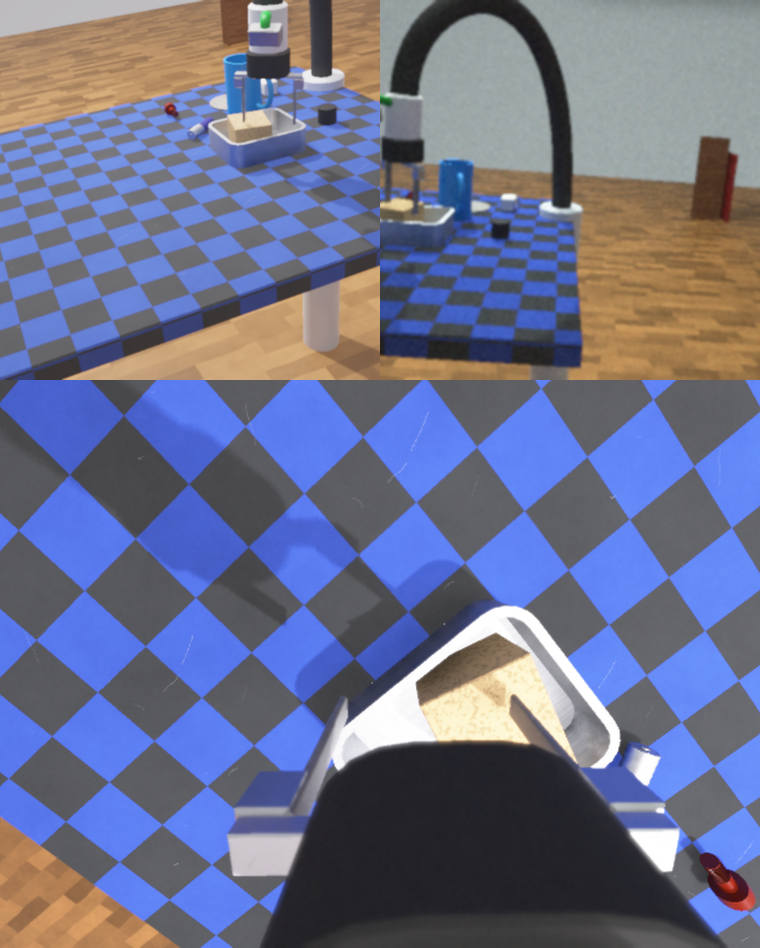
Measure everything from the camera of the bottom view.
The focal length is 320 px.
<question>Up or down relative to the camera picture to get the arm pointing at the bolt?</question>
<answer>down</answer>
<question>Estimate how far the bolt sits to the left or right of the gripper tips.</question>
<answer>8.7 inches to the right</answer>
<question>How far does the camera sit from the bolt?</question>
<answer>about 9.0 inches</answer>
